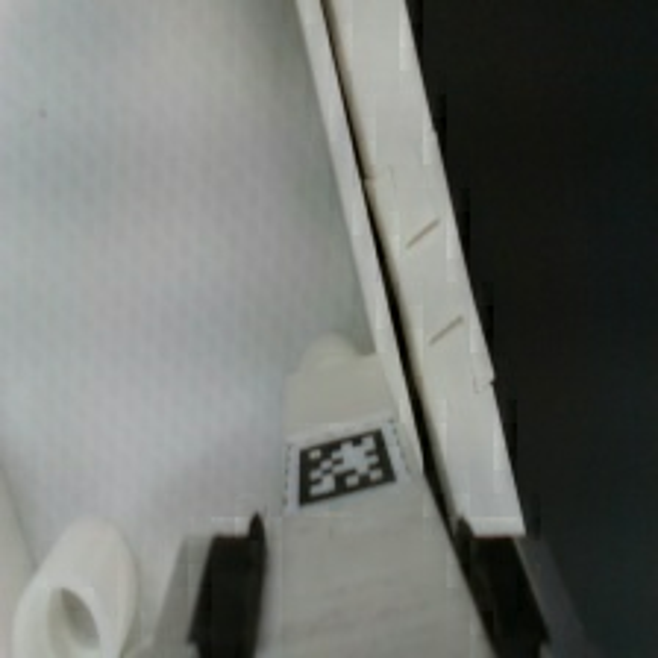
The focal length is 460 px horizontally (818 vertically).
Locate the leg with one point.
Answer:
[353, 471]

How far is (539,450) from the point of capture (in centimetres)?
18.4

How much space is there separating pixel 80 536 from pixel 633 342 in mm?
212

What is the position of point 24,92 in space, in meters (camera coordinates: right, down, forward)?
(-0.106, -0.045, 0.160)

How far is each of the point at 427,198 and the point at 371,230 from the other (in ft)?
0.061

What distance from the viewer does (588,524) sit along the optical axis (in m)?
0.188

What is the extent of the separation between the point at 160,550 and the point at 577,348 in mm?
167

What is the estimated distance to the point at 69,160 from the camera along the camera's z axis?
16.3 cm

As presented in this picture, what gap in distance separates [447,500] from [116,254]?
128mm

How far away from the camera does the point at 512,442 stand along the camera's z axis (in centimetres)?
18.3

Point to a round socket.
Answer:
(74,603)

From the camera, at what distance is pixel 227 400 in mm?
174

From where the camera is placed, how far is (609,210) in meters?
0.175

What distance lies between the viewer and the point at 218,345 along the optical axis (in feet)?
0.564

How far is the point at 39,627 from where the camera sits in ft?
0.537

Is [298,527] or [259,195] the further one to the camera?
[259,195]

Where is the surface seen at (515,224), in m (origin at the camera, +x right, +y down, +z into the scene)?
(0.068, -0.021, 0.174)

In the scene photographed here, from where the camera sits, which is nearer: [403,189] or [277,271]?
[403,189]

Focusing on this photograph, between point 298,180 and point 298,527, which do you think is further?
point 298,180
